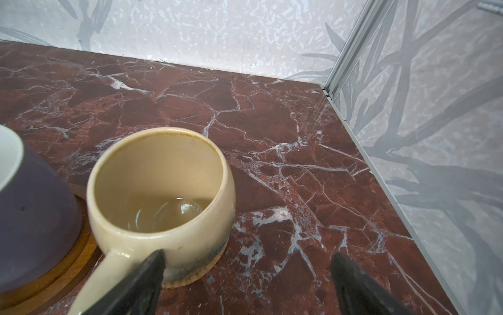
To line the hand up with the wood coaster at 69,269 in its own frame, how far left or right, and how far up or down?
Left: 14.4 cm, down: 5.5 cm
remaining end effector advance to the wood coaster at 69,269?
About 3.2 cm
